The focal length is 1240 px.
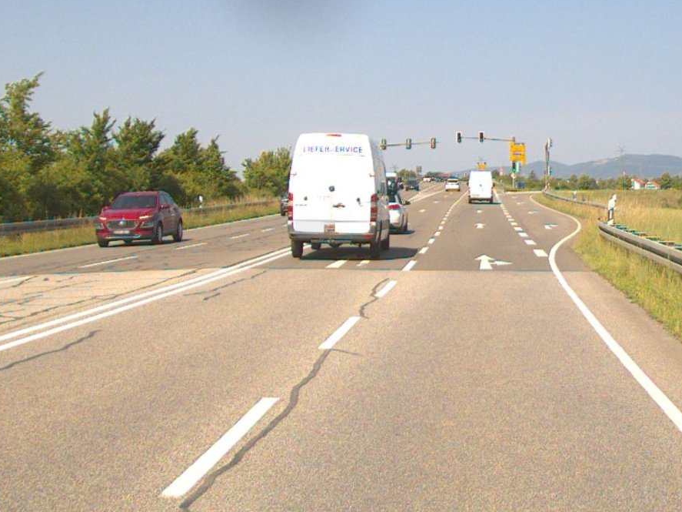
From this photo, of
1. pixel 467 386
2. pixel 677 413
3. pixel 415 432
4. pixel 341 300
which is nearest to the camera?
pixel 415 432

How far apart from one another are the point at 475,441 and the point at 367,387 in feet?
7.45

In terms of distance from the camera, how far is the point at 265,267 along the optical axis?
25.1 metres

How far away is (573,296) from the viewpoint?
18414mm

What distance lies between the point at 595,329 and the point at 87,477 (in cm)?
818

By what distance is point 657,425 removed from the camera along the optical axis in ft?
27.0

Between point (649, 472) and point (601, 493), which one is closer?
point (601, 493)

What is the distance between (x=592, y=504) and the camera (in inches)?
241

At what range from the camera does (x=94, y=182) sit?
201 ft

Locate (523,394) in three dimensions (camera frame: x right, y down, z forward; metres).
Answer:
(1.42, 1.03, 9.60)

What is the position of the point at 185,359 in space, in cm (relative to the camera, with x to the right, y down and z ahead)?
(-141, 90, 1176)

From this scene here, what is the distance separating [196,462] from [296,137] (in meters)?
19.3

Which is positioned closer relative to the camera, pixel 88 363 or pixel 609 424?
pixel 609 424

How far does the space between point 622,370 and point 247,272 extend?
13.7m

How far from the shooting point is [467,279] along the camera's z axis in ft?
72.0

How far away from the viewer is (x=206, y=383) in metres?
10.4

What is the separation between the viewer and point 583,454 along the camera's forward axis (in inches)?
290

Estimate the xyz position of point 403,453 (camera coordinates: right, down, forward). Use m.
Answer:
(0.38, 1.13, 7.53)

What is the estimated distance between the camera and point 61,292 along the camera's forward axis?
19757 millimetres

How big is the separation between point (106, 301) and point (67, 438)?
9.75m

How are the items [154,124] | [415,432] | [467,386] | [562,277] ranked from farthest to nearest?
[154,124]
[562,277]
[467,386]
[415,432]

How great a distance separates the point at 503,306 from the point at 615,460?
385 inches
